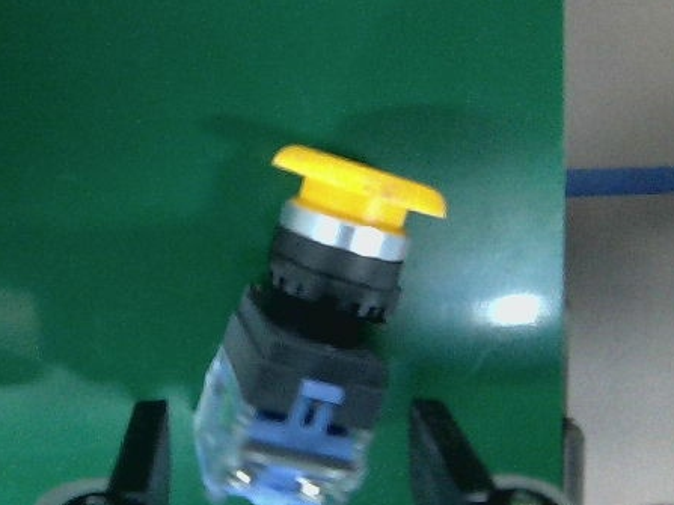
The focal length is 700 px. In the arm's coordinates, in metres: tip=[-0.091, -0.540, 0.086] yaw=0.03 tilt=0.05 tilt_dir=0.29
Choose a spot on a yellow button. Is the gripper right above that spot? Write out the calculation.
Yellow button: at (321, 344)
Spot straight below the gripper: (294, 431)
Error right in the image: about 0.006 m
Error up in the image: about 0.022 m
Image right, in the arm's axes = (cos(yaw), sin(yaw)) = (cos(0.03), sin(0.03)) = (1.000, 0.030)
Image up, in the arm's axes = (-sin(yaw), cos(yaw)) = (-0.030, 1.000)
Move = error right * image right + error up * image up = 0.006 * (1.000, 0.030) + 0.022 * (-0.030, 1.000) = (0.005, 0.022) m
New position = tip + move = (-0.091, -0.540) + (0.005, 0.022) = (-0.086, -0.518) m
Length of the move = sqrt(0.005^2 + 0.022^2) = 0.023 m
Lined up (within 0.02 m)? 0.023 >= 0.02, so no
